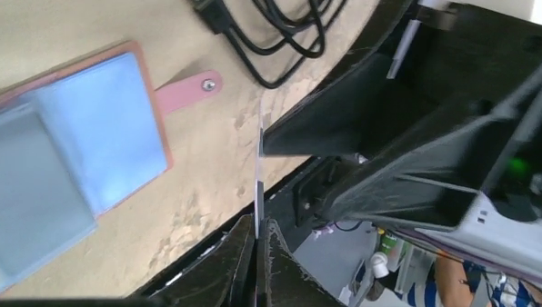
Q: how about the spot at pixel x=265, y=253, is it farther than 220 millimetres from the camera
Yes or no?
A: no
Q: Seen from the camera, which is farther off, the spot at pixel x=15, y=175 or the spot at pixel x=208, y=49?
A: the spot at pixel x=208, y=49
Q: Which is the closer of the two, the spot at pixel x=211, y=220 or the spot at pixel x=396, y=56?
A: the spot at pixel x=396, y=56
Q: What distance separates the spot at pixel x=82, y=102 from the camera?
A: roughly 234 millimetres
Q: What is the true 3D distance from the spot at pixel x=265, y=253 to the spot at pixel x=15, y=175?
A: roughly 179 millimetres
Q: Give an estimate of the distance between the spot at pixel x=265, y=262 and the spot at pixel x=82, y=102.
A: roughly 186 millimetres
